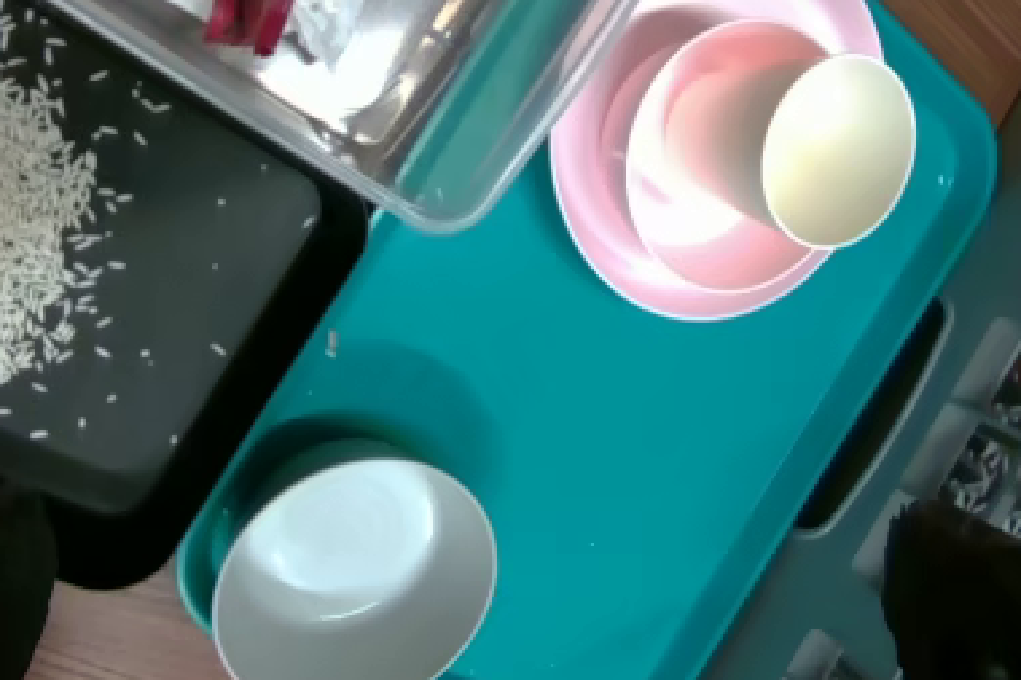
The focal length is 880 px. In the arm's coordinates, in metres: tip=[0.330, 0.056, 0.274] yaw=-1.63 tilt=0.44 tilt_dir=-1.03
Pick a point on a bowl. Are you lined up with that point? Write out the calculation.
Bowl: pixel (699, 141)
Where the gripper would land: (216, 167)
Error right in the image ≈ 0.193 m
Error up in the image ≈ 0.010 m
Image right, in the arm's axes = (cos(yaw), sin(yaw)) = (cos(-1.63), sin(-1.63)) = (-0.059, -0.998)
Image up, in the arm's axes = (-sin(yaw), cos(yaw)) = (0.998, -0.059)
Move = error right × image right + error up × image up = 0.193 × (-0.059, -0.998) + 0.010 × (0.998, -0.059) = (-0.001, -0.193) m
New position = tip + move = (0.330, 0.056) + (-0.001, -0.193) = (0.329, -0.137) m
Distance to move = √((-0.001)² + (-0.193)²) = 0.193 m
Lined up (within 0.02 m)? 0.193 ≥ 0.02, so no
